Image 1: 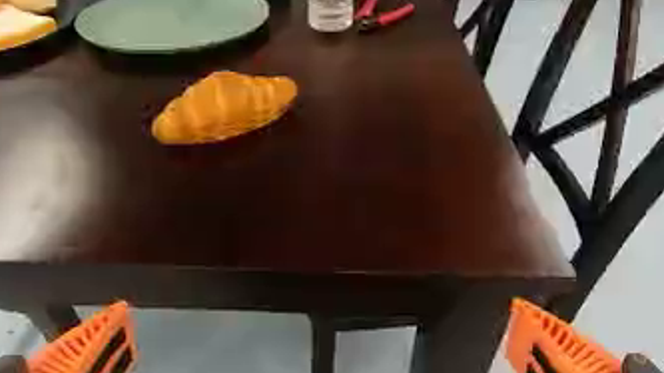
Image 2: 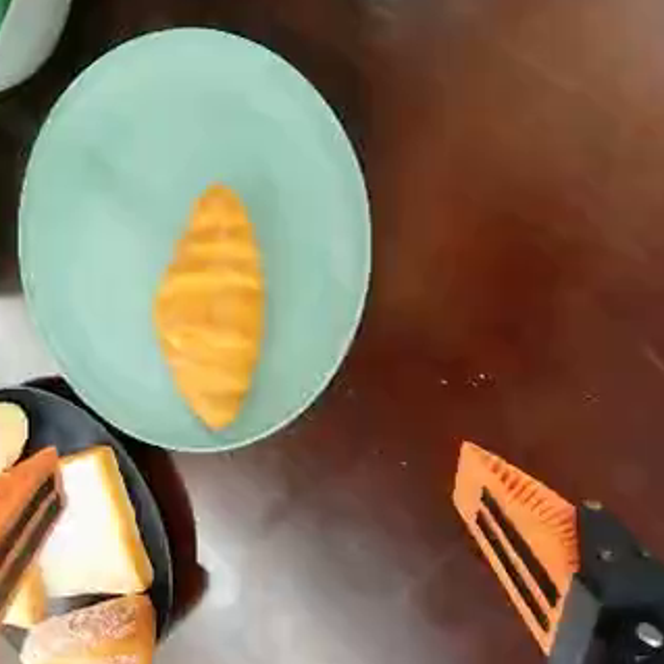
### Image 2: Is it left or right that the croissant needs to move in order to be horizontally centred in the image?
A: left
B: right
B

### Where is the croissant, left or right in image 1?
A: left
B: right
A

